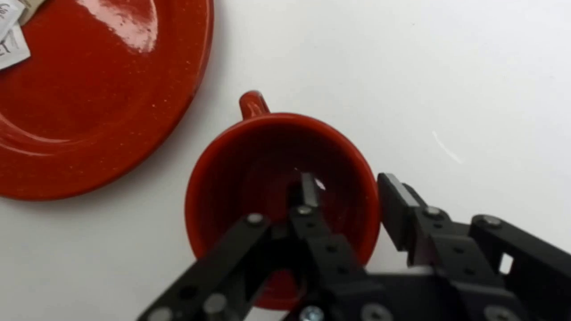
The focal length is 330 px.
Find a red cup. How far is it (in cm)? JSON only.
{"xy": [244, 193], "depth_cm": 21.2}
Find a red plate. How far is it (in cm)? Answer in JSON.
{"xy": [96, 98], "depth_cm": 25.4}
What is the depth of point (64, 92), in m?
0.26
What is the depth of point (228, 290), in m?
0.09
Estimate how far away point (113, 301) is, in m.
0.24
